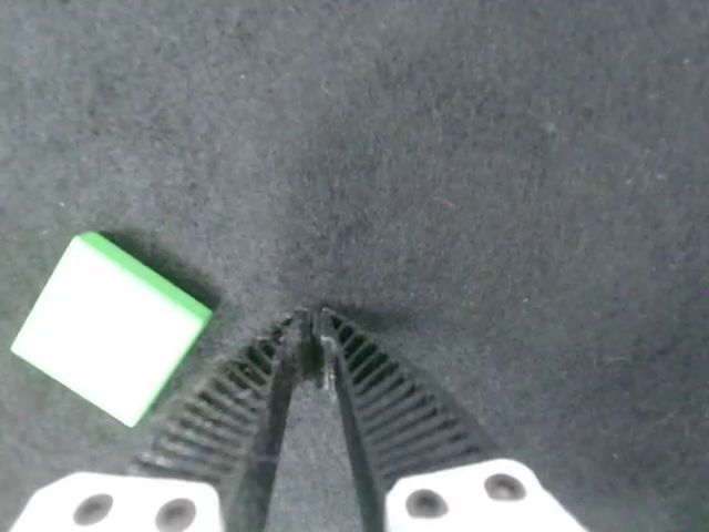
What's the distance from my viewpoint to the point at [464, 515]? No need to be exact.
7 cm
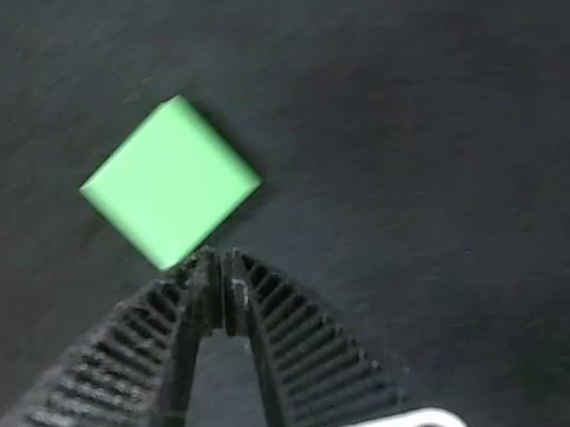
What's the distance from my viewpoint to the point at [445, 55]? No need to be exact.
16 cm
